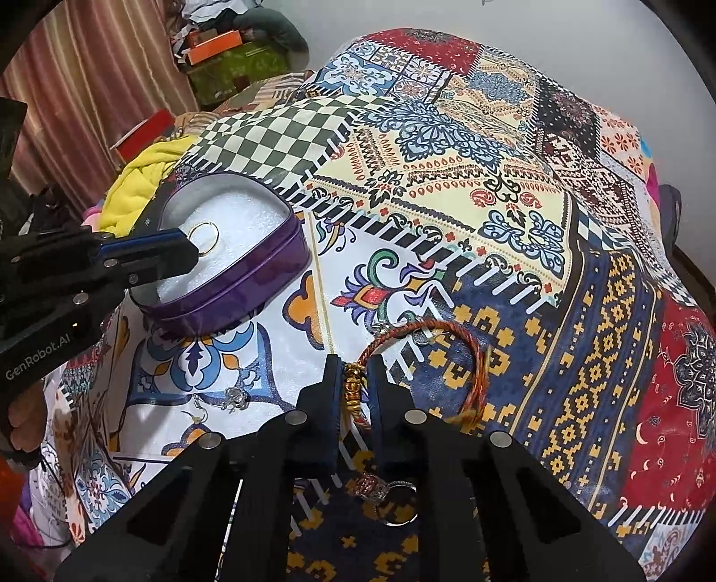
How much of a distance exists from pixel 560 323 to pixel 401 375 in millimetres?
86

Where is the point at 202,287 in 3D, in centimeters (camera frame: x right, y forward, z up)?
(-6.4, 10.9, 0.4)

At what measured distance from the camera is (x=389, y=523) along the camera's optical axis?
8.5 centimetres

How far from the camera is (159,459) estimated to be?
9.3 cm

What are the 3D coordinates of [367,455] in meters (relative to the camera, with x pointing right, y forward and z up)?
(0.008, 0.103, -0.068)

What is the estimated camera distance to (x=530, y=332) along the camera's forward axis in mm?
112

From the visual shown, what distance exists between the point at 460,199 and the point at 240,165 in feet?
0.55

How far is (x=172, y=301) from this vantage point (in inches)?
4.20

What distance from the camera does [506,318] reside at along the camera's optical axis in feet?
0.38

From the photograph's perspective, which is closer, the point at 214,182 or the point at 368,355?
the point at 368,355

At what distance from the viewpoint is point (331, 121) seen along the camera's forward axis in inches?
7.11

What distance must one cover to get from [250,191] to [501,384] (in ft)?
0.56

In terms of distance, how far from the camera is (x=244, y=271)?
0.12 metres

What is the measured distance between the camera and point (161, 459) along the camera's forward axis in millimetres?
93

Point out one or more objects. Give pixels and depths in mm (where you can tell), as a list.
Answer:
- patterned bedspread [492,188]: 139 mm
- red-orange thread bracelet [478,357]
- red stone [381,490]: 91 mm
- tin [251,278]: 123 mm

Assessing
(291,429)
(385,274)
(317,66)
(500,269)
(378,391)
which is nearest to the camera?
(291,429)

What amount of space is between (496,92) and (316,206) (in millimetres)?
454

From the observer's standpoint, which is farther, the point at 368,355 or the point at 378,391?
the point at 368,355
